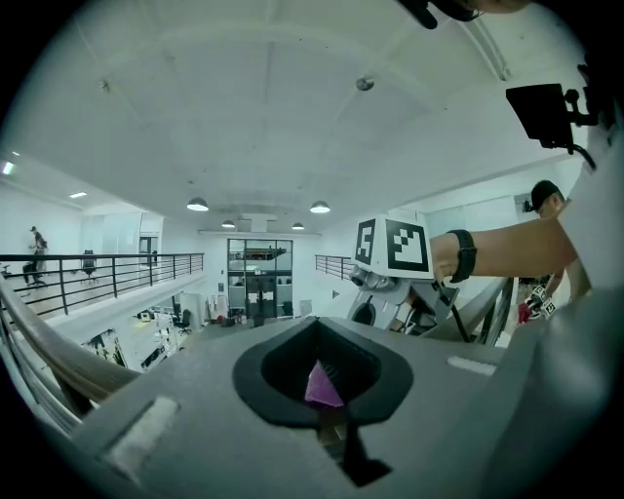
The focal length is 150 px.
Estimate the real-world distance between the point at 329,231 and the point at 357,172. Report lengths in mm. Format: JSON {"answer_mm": 3248}
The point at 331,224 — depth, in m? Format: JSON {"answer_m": 6.053}
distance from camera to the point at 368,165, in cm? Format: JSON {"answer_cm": 354.1}
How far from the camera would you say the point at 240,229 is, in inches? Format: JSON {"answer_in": 266.7}
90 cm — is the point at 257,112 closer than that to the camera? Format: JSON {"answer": false}
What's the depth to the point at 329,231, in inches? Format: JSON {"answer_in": 267.8}
